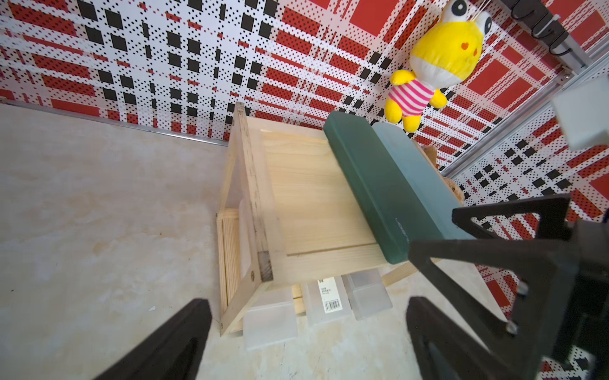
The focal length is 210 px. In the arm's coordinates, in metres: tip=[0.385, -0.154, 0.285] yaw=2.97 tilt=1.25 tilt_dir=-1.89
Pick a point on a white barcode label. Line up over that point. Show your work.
White barcode label: pixel (328, 290)
Going straight down, the gripper lands at: (222, 370)
Gap right in the image ≈ 0.137 m
Gap up in the image ≈ 0.095 m
Image right, in the arm's axes = (cos(yaw), sin(yaw)) = (cos(2.97), sin(2.97)) = (-0.985, 0.171)
Image up, in the arm's axes = (-sin(yaw), cos(yaw)) = (-0.171, -0.985)
Move = gap right × image right + gap up × image up = 0.137 × (-0.985, 0.171) + 0.095 × (-0.171, -0.985) = (-0.151, -0.070) m
Goal = tip + move = (0.385, -0.154) + (-0.151, -0.070) = (0.234, -0.224) m
Length of the move = √((-0.151)² + (-0.070)²) = 0.166 m
Lined up before moving (within 0.02 m)? 0.166 ≥ 0.02, so no
